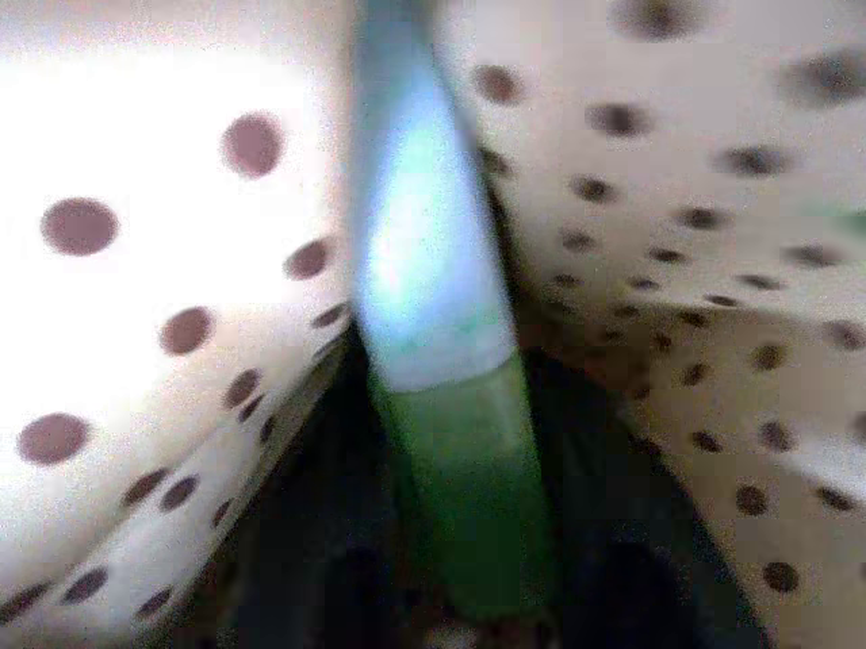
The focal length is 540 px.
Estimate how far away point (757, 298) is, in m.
0.07
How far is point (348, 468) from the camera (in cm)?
6.1
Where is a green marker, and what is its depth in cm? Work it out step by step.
Position in the image: (453, 448)
Edge pixels: (360, 324), (508, 294)
Size in pixels = √((508 - 360)² + (324 - 294)²) = 151 px
Actual size ≈ 1.7 cm
Distance from the camera = focal length · actual size / size in pixels = 540 · 1.7 / 151 = 6.1 cm
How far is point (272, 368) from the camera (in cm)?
6.2
